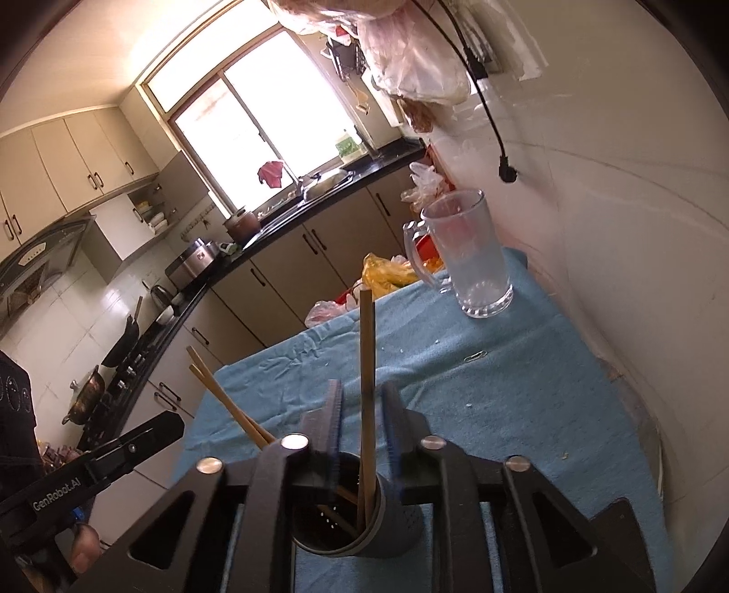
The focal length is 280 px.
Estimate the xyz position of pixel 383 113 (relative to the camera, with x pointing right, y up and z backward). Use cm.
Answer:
(14.7, 121.1, -135.6)

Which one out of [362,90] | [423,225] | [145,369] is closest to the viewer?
[423,225]

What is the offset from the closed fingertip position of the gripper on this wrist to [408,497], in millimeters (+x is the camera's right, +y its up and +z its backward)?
(12, -13, 65)

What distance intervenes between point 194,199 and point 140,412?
157.2 centimetres

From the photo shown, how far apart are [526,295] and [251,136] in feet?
6.545

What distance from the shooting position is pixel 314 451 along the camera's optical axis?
76 millimetres

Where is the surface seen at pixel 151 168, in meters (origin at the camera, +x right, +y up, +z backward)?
(-1.567, 1.114, -1.457)

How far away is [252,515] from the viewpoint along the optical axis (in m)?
0.048

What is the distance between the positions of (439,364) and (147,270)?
2.176 meters

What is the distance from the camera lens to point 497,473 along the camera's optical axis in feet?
0.207

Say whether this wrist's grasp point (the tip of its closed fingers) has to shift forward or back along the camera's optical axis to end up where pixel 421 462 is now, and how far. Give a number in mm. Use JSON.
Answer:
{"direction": "back", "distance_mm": 57}

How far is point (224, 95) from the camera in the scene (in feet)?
4.420

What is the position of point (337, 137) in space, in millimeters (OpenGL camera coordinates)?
(-142, 1151, -1546)

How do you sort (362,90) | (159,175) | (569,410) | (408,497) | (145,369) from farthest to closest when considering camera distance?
(159,175)
(362,90)
(145,369)
(569,410)
(408,497)

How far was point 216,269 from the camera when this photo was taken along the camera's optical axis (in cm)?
159.7

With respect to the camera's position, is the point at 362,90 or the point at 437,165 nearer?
the point at 437,165

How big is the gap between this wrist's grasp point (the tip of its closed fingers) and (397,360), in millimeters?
248

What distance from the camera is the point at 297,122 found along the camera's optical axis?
151.1cm

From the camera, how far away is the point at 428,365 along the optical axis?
1.092 feet

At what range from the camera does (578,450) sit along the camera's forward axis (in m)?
0.165

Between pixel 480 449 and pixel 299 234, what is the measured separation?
1.328 m

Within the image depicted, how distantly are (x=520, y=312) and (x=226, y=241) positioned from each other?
2088mm

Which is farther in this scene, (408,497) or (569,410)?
(569,410)

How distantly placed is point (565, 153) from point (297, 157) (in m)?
1.800

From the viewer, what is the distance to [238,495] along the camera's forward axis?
0.062m

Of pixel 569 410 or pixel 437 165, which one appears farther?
pixel 437 165

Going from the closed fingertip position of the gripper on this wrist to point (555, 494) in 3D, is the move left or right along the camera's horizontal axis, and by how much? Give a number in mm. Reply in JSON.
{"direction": "right", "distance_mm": 50}
